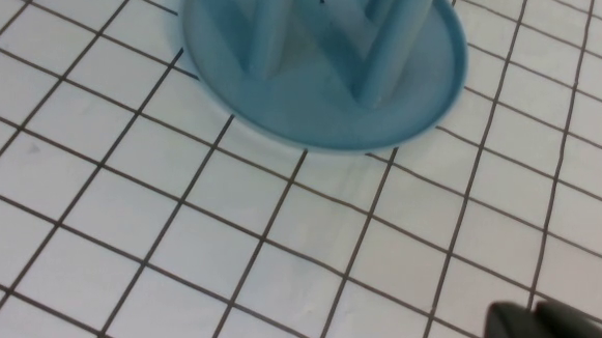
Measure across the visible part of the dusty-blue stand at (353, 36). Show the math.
True size ~ 18.7 cm
Opposite edges: (183, 19), (465, 48)
Apparent size = sqrt((465 - 183)**2 + (48 - 19)**2) = 283 px
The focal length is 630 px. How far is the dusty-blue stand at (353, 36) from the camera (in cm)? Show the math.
Depth = focal length * true size / apparent size = 630 * 18.7 / 283 = 41.6 cm
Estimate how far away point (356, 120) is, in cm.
38.2
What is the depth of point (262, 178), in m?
0.354
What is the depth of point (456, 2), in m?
0.455
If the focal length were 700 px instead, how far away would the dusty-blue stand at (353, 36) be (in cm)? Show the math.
Depth = focal length * true size / apparent size = 700 * 18.7 / 283 = 46.3 cm
